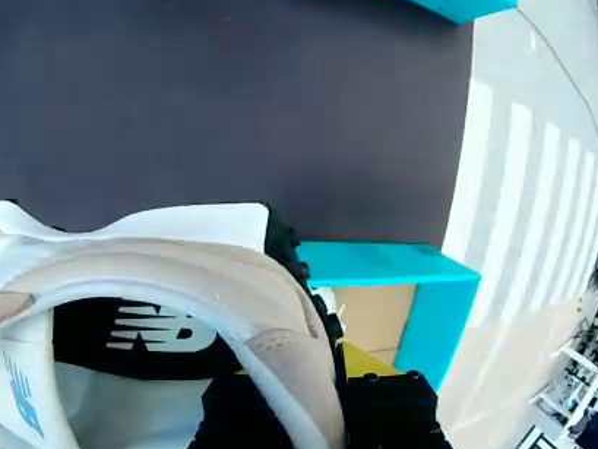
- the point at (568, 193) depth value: 1.787m
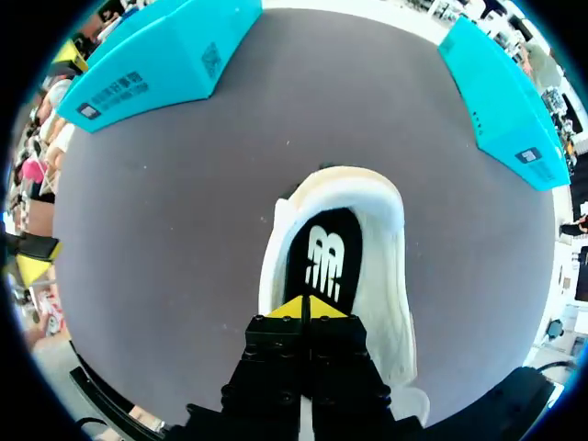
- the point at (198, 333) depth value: 0.176m
